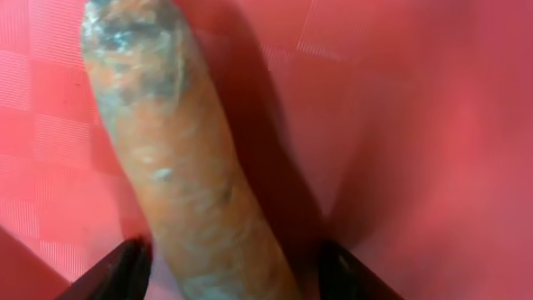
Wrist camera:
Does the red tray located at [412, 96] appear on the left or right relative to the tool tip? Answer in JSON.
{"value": "right"}
